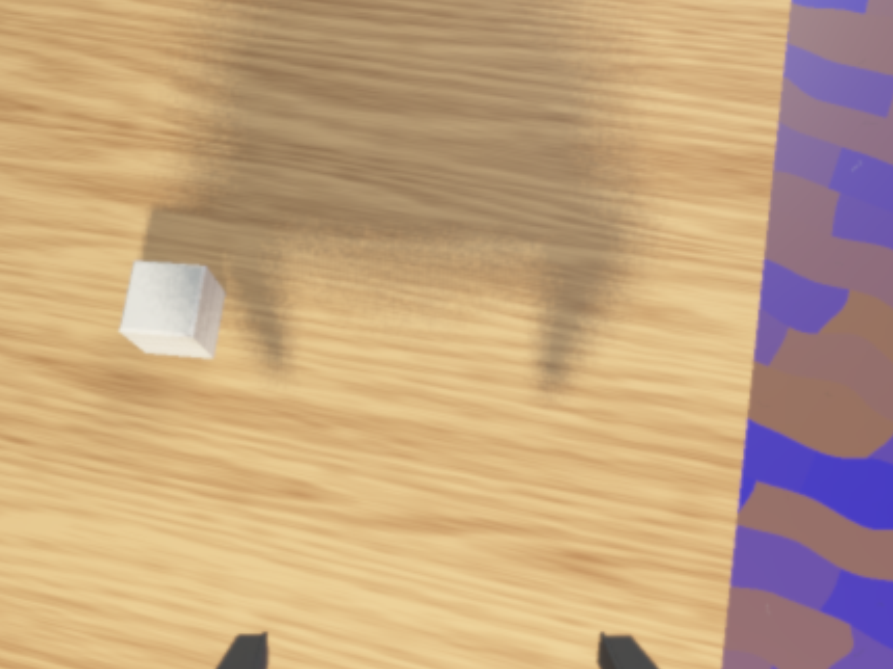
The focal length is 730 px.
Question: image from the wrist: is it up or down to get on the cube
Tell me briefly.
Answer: The gripper should go up.

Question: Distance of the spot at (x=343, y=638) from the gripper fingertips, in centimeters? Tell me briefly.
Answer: The fingertips are 6.8 cm from the spot at (x=343, y=638).

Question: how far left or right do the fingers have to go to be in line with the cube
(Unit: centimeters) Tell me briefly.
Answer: I'd say 7.3 cm left.

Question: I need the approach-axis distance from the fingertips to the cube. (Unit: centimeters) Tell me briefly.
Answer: The cube: 8.8 cm.

